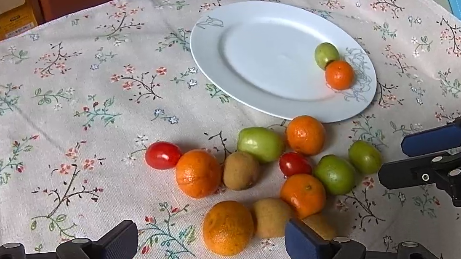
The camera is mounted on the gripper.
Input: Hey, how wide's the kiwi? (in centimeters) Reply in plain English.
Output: The breadth of the kiwi is about 2.5 cm.
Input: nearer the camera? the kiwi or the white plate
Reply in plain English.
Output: From the camera's viewpoint, the closer of the kiwi and the white plate is the kiwi.
